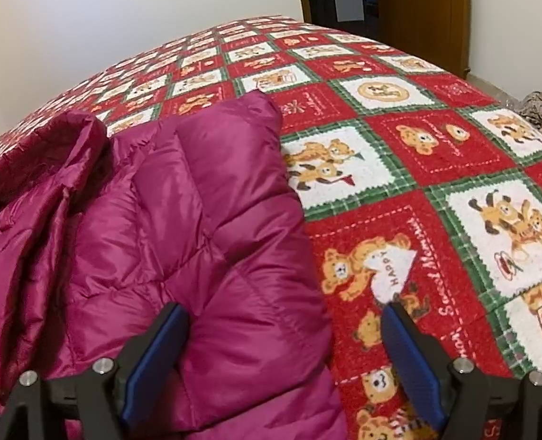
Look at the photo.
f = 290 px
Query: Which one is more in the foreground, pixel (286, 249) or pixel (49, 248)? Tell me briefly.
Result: That's pixel (286, 249).
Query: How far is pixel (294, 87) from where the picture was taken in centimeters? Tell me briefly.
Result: Estimated at 29.0 cm.
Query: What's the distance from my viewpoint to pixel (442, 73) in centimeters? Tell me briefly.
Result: 28.5 cm or so.
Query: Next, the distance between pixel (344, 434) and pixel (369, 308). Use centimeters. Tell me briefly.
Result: 5.3 cm or so.
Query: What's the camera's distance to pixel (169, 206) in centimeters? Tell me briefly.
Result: 14.8 cm from the camera.
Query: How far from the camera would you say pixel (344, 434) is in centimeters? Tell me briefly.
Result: 7.7 cm.
